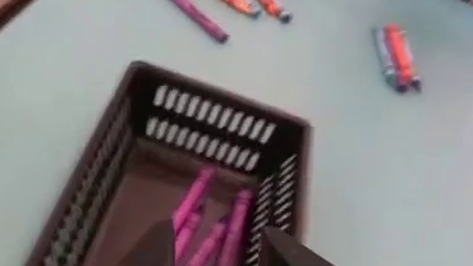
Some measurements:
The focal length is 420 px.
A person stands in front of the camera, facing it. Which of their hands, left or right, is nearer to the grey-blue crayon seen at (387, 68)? left
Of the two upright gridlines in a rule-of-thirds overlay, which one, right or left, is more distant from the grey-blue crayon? left
